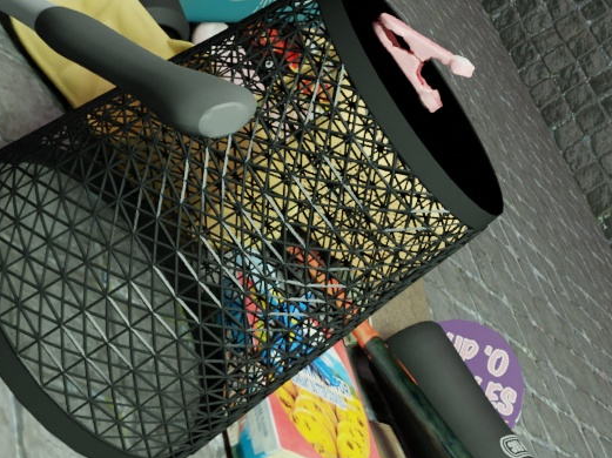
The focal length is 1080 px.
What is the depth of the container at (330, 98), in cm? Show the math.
Edge pixels: (268, 27), (374, 222)
Actual span across the view ≈ 18.9 cm
Span in pixels = √((374 − 268)² + (222 − 27)²) = 222 px
Distance from the camera = focal length × actual span ÷ span in pixels = 1080 × 18.9 ÷ 222 = 91.9 cm
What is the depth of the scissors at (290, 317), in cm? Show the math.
Edge pixels: (276, 248), (276, 372)
Actual span across the view ≈ 8.8 cm
Span in pixels = 372 − 248 = 124 px
Distance from the camera = focal length × actual span ÷ span in pixels = 1080 × 8.8 ÷ 124 = 76.6 cm
